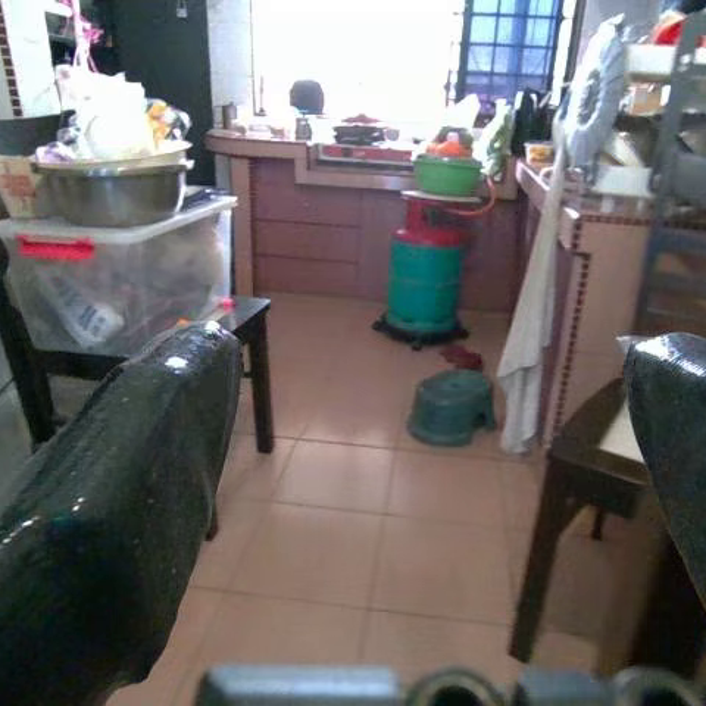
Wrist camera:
teleop here, will the steel bowl at pixel (109, 197) fit between the pads at 4.2 cm open?
No.

how far away is the steel bowl at pixel (109, 197) from the camera in this shot
I need it in centimetres. Just the number.
103.3

